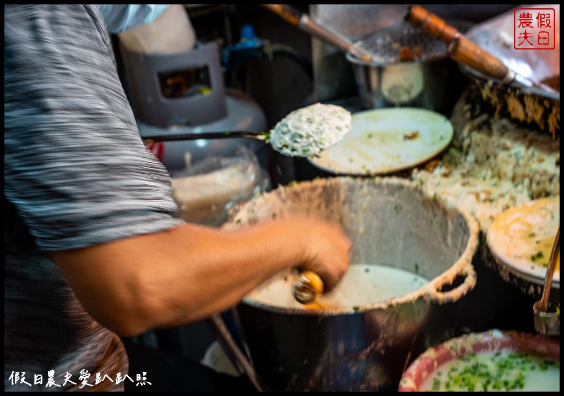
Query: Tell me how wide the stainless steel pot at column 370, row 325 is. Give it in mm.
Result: 373 mm
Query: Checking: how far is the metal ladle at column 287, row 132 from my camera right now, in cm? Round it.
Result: 113 cm
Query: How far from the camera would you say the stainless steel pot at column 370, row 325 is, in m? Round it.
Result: 1.04 m
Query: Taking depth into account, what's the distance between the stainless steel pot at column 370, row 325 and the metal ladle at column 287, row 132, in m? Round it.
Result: 0.31 m
